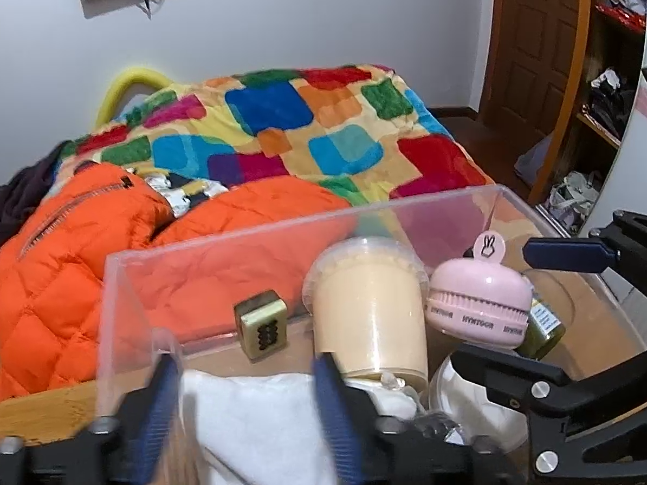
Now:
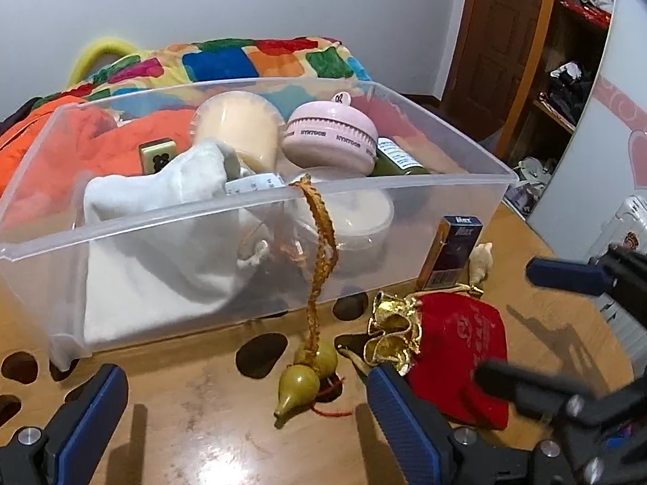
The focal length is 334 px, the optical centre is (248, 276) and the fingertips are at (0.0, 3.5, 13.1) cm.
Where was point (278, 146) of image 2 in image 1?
[425, 321]
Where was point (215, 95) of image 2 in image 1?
[337, 235]
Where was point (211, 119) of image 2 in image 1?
[346, 300]
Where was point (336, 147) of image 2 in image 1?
[502, 341]
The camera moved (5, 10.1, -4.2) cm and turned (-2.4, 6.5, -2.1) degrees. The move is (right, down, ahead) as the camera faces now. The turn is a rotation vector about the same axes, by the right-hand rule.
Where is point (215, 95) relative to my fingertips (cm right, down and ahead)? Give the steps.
In image 1: (337, 235)
Lens distortion: too large to triangulate
Depth ≈ 20.8 cm
Right of the camera ≈ -2.3 cm
Down from the camera ≈ -12.7 cm
Offset = (right, down, depth) - fingertips = (-2.3, -12.7, 20.8) - (0.0, 3.5, 13.1) = (-2.3, -16.2, 7.7) cm
Is that point where the fingertips would close? no
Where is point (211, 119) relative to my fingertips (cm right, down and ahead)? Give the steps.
In image 1: (346, 300)
Lens distortion: too large to triangulate
Depth ≈ 18.6 cm
Right of the camera ≈ -2.3 cm
Down from the camera ≈ -9.6 cm
Offset = (right, down, depth) - fingertips = (-2.3, -9.6, 18.6) - (0.0, 3.5, 13.1) = (-2.3, -13.1, 5.5) cm
Is that point where the fingertips would close? no
